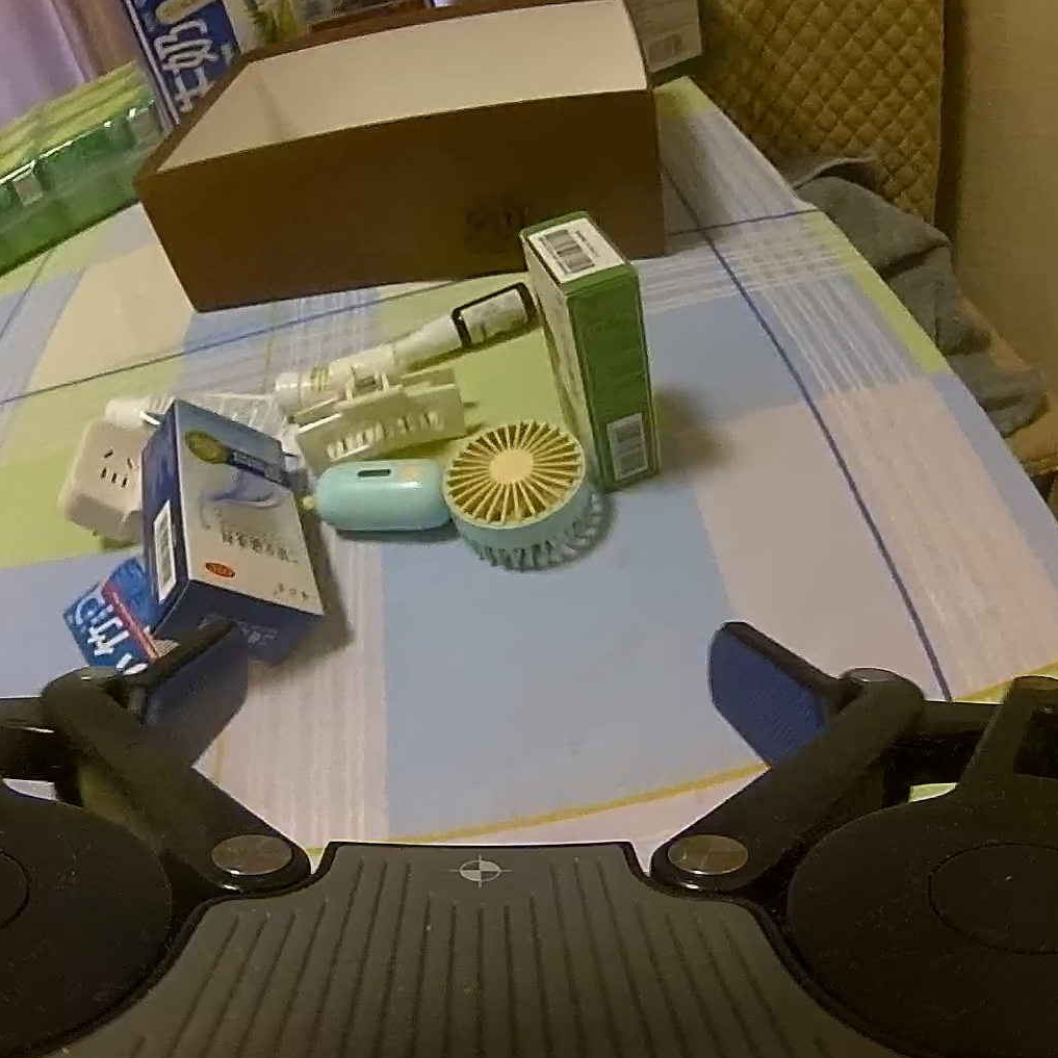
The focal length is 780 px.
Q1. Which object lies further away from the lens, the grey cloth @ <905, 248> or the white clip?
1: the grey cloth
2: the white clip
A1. 1: the grey cloth

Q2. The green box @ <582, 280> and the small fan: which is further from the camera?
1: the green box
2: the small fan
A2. 2: the small fan

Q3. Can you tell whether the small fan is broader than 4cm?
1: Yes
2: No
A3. 1: Yes

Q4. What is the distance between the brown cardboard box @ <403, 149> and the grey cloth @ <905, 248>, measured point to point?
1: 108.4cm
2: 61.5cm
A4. 2: 61.5cm

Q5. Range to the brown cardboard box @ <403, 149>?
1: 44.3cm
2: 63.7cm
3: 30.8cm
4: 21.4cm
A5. 1: 44.3cm

